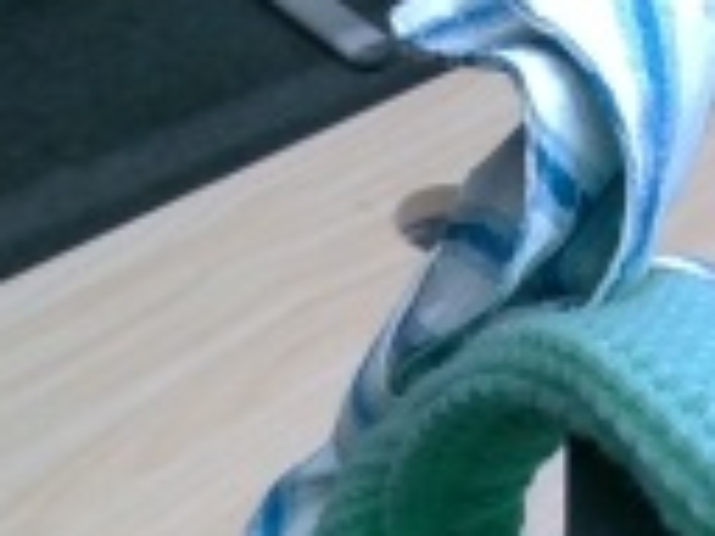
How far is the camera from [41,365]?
48.8 cm

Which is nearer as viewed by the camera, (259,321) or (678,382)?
(678,382)

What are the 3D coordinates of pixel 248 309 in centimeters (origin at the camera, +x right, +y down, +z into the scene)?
(-4.2, 1.8, 50.8)

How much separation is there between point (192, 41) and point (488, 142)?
133.2 centimetres

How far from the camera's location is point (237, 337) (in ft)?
1.632

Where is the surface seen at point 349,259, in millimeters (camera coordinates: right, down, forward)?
(-2, -3, 531)

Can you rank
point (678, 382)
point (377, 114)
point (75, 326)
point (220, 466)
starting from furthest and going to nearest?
point (377, 114), point (75, 326), point (220, 466), point (678, 382)

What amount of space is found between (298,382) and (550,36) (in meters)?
0.377

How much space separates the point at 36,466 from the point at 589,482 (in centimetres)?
38.4

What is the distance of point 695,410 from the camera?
88mm

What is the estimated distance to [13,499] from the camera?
0.442 m

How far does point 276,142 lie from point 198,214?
1.156m

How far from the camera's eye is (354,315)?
0.506m

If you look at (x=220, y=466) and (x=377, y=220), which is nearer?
(x=220, y=466)

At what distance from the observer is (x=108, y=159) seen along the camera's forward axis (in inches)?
65.79

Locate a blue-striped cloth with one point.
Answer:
(583,58)

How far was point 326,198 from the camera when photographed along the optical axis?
561mm

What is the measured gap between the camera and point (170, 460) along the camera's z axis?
1.483 ft
